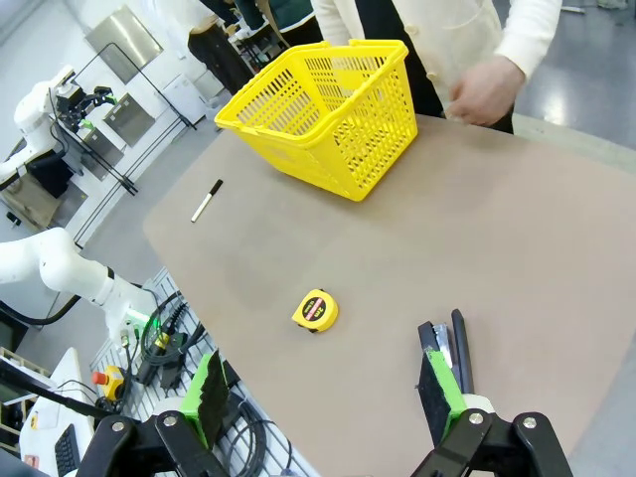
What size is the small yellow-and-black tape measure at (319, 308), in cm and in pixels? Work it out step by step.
Actual size ≈ 5.9 cm
Edges: (307, 328), (329, 294)
Apparent size = √((329 - 307)² + (328 - 294)²) = 40 px
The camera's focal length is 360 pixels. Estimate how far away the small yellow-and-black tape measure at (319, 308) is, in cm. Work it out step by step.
Depth = focal length × actual size / apparent size = 360 × 5.9 / 40 = 53.1 cm
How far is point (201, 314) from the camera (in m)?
0.677
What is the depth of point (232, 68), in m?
1.987
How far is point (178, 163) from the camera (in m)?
3.709
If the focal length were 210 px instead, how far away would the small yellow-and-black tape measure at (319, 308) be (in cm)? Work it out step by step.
Depth = focal length × actual size / apparent size = 210 × 5.9 / 40 = 31.0 cm
